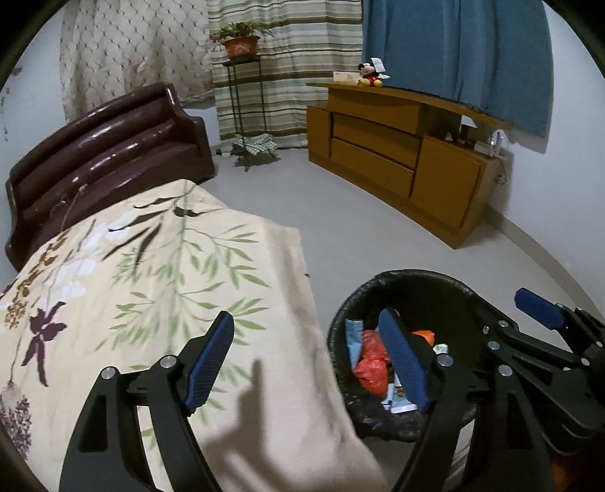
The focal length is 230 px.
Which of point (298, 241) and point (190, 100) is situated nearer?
point (298, 241)

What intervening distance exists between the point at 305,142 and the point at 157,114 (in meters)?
1.468

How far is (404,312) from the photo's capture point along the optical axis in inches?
13.85

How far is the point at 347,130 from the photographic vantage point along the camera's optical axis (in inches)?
51.37

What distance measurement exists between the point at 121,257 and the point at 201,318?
0.165 meters

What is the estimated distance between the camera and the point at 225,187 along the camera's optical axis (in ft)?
5.319

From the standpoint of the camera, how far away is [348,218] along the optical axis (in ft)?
4.131

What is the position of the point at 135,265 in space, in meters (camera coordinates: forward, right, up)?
(0.211, -0.193, -0.012)

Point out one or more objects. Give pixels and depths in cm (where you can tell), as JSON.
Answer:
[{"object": "dark brown sofa", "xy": [106, 151]}, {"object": "black liner", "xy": [450, 280], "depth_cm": 30.5}]

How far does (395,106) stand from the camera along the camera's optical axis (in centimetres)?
90.6

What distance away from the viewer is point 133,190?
4.050ft

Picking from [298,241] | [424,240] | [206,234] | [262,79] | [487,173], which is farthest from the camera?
[262,79]

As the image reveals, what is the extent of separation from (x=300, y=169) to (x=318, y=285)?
1.146m

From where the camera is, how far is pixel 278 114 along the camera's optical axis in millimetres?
1811

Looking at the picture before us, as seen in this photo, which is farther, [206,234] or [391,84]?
[391,84]

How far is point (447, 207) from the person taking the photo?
96.7 cm

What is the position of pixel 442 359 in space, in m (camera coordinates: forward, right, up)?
(0.068, 0.050, -0.039)

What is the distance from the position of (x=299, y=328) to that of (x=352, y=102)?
135.3 centimetres
